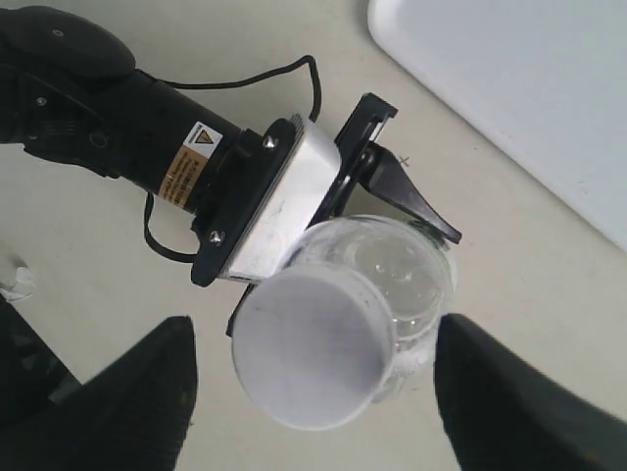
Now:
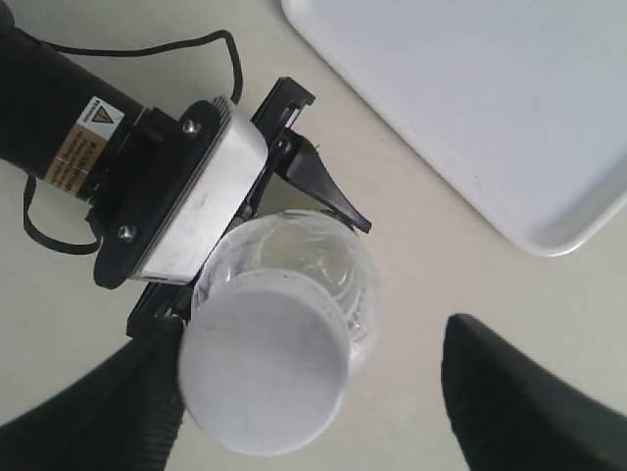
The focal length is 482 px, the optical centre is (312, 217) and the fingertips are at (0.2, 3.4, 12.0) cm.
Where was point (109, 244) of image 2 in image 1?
[204, 248]
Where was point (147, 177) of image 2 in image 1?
[235, 188]
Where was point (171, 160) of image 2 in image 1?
[254, 172]
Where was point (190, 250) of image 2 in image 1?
[270, 253]
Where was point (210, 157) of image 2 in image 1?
[286, 168]
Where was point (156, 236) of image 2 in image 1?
[240, 240]
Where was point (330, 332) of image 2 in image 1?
[365, 318]
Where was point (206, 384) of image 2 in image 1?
[255, 356]
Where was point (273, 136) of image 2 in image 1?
[357, 150]
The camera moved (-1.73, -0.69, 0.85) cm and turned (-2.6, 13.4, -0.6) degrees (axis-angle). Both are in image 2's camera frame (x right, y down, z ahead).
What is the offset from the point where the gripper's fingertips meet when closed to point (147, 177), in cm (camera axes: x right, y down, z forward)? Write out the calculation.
Match in image 1: (235, 188)
Lens distortion: small
Corrected for the turn = (235, 188) rotated by (2.6, -13.4, 0.6) degrees = (112, 162)
Parallax in x = 112 − 147 = -35 px
Pixels from centre = 112 − 312 = -200 px
Depth = (focal length × move right − pixels from centre × move ahead) / parallax = (482 × (-1.73) − (-200) × 0.85) / (-35) = (-833.86 − (-170)) / (-35) = -663.86 / (-35) = 19.0 cm
Right of the camera = (x − centre x) × depth / focal length = (147 − 312) × 19.0 / 482 = -6.5 cm
Down from the camera = (y − centre y) × depth / focal length = (177 − 217) × 19.0 / 482 = -1.6 cm
Offset = (right, down, depth) − fingertips = (-6.5, -1.6, 19.0) − (0.2, 3.4, 12.0) = (-6.7, -5.0, 7.0) cm
Would the fingertips close on that exact spot? no
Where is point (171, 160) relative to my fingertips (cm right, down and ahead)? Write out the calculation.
Match in image 1: (254, 172)
Lens distortion: small
Corrected for the turn = (254, 172) rotated by (2.6, -13.4, 0.6) degrees = (134, 145)
Parallax in x = 134 − 171 = -37 px
Pixels from centre = 134 − 312 = -178 px
Depth = (focal length × move right − pixels from centre × move ahead) / parallax = (482 × (-1.73) − (-178) × 0.85) / (-37) = (-833.86 − (-151.3)) / (-37) = -682.56 / (-37) = 18.4 cm
Right of the camera = (x − centre x) × depth / focal length = (171 − 312) × 18.4 / 482 = -5.4 cm
Down from the camera = (y − centre y) × depth / focal length = (160 − 217) × 18.4 / 482 = -2.2 cm
Offset = (right, down, depth) − fingertips = (-5.4, -2.2, 18.4) − (0.2, 3.4, 12.0) = (-5.6, -5.6, 6.4) cm
Would the fingertips close on that exact spot? no
